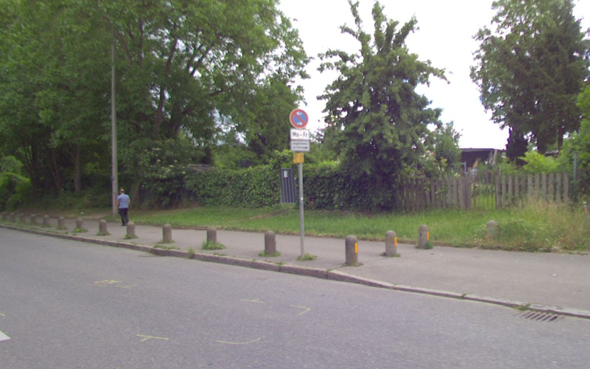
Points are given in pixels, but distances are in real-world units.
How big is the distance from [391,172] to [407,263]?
9960mm

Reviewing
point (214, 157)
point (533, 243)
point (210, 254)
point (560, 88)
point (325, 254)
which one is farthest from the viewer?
point (214, 157)

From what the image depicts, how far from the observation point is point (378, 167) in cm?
1835

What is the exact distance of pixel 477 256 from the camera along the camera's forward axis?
9.94 m

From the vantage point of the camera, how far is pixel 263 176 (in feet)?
79.9

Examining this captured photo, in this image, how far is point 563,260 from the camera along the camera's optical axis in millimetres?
8839

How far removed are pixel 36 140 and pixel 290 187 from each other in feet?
89.6

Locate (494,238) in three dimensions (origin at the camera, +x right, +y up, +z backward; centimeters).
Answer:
(470, -123, -1085)

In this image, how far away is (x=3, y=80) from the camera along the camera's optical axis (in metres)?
31.6

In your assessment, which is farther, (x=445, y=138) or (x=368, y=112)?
(x=445, y=138)

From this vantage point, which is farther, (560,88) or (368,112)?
(560,88)

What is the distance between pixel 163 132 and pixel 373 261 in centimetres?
2325

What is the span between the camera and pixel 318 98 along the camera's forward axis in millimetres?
20065

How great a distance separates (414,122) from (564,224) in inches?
303

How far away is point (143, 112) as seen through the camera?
26.8 m

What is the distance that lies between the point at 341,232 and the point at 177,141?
18.4 meters

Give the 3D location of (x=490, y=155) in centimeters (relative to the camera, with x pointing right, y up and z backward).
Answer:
(1609, 233, -3808)

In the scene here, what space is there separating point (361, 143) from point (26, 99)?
1081 inches

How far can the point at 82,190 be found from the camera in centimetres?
4027

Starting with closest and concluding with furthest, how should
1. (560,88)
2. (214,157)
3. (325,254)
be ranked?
(325,254)
(560,88)
(214,157)

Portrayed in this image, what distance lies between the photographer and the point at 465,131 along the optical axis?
147 feet

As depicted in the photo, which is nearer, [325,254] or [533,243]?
[533,243]

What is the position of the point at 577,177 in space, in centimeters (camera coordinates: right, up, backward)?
(946, 25, -1516)
